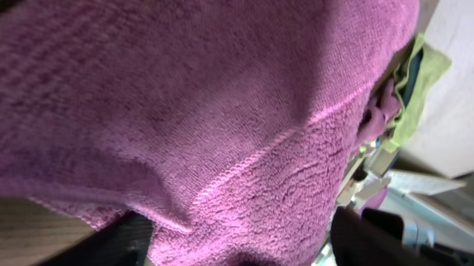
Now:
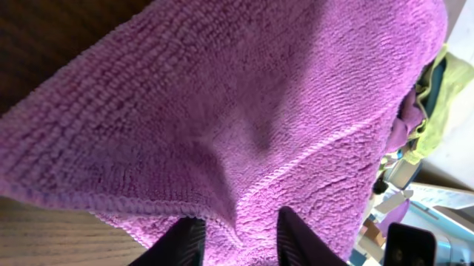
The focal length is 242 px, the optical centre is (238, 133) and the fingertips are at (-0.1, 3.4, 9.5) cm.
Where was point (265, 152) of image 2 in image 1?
[235, 139]
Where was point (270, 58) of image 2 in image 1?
[236, 37]
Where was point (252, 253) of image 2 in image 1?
[227, 240]
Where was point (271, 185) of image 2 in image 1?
[243, 173]
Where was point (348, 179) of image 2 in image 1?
[319, 165]
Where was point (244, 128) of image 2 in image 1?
[210, 112]
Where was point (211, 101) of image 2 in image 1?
[170, 82]
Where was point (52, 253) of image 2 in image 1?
out of view
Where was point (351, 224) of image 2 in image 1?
[322, 209]
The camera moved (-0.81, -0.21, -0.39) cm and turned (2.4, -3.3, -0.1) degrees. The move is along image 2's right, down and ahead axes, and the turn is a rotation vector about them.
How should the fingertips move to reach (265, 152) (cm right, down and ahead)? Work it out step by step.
Same point in image 1: (235, 139)
Lens distortion: small
With the camera's turn undone = (235, 139) rotated by (-2.4, 3.3, 0.1) degrees = (249, 149)
Shift in x = 249 - 265 = -16 px
Pixels from centre = 249 - 238 = 11 px
Depth = (focal length · move right - pixels from centre · move ahead) / shift = (242 · (-0.81) - 11 · (-0.39)) / (-16) = (-196.02 - (-4.29)) / (-16) = -191.73 / (-16) = 12.0 cm
Right of the camera = (x - centre x) · depth / focal length = (265 - 238) · 12.0 / 242 = 1.3 cm
Down from the camera = (y - centre y) · depth / focal length = (152 - 133) · 12.0 / 242 = 0.9 cm
From the fingertips = (right, down, depth) - fingertips = (1.3, 0.9, 12.0) - (-0.1, 3.4, 9.5) = (1.4, -2.5, 2.5) cm
Between the fingers? no
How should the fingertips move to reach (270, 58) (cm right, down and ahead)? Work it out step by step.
Same point in image 1: (236, 37)
Lens distortion: small
With the camera's turn undone = (236, 37) rotated by (-2.4, 3.3, 0.1) degrees = (250, 48)
Shift in x = 250 - 270 = -20 px
Pixels from centre = 250 - 238 = 12 px
Depth = (focal length · move right - pixels from centre · move ahead) / shift = (242 · (-0.81) - 12 · (-0.39)) / (-20) = (-196.02 - (-4.68)) / (-20) = -191.34 / (-20) = 9.6 cm
Right of the camera = (x - centre x) · depth / focal length = (270 - 238) · 9.6 / 242 = 1.3 cm
Down from the camera = (y - centre y) · depth / focal length = (58 - 133) · 9.6 / 242 = -3.0 cm
From the fingertips = (right, down, depth) - fingertips = (1.3, -3.0, 9.6) - (-0.1, 3.4, 9.5) = (1.4, -6.4, 0.1) cm
Between the fingers? no
